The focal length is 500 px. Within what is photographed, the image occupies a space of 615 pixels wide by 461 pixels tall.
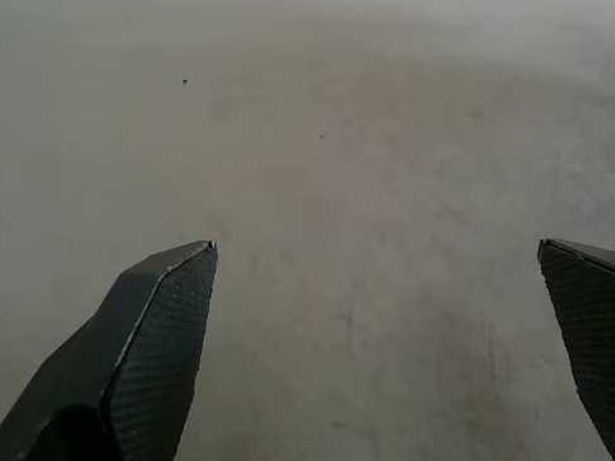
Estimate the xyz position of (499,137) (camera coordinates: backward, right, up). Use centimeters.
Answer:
(-19.1, 7.6, 3.7)

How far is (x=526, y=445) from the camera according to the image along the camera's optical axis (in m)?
0.10

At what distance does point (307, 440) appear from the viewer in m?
0.10

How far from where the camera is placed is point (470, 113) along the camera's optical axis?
0.20 m

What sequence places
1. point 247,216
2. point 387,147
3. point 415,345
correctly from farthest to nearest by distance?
point 387,147, point 247,216, point 415,345

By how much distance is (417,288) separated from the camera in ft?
0.44

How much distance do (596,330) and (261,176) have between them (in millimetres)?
107

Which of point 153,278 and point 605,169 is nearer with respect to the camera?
point 153,278

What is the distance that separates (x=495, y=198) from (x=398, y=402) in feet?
0.28

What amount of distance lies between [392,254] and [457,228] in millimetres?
26

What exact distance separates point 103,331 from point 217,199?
8.7 cm

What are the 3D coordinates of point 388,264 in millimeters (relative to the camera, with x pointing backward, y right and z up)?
(-139, 23, -10)

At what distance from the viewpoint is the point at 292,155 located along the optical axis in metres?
0.17

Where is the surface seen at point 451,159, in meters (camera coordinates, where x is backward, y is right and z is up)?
(-0.178, 0.053, 0.026)

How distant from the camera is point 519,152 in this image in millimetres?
185

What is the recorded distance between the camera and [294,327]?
12.1 cm

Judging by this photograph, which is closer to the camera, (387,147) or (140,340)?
(140,340)

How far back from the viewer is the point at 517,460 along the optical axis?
0.332ft

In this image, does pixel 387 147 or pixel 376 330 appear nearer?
pixel 376 330

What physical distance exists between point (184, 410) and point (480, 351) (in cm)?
7.3

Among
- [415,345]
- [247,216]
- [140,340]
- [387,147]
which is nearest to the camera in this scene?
[140,340]

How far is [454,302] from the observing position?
0.430 ft

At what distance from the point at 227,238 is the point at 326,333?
0.04 meters
